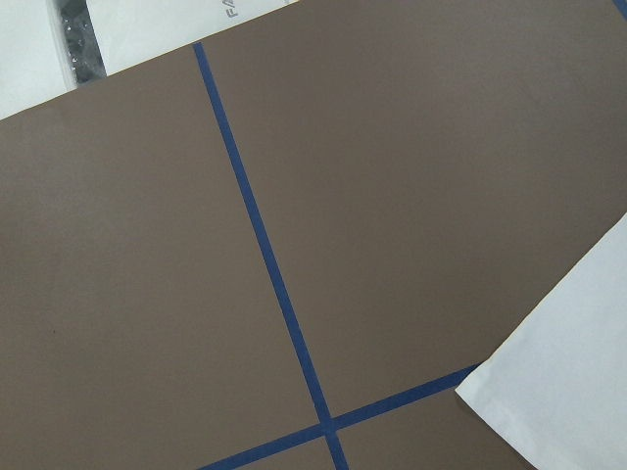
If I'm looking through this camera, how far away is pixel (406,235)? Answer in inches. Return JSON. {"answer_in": 15.8}
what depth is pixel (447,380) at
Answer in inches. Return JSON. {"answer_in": 14.5}
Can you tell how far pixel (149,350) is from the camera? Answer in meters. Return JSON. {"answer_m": 0.401}
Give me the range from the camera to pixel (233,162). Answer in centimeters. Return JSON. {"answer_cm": 43.7}
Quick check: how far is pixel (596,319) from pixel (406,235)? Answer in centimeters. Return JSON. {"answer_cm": 16.6}
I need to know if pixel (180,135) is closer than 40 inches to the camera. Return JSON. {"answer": true}
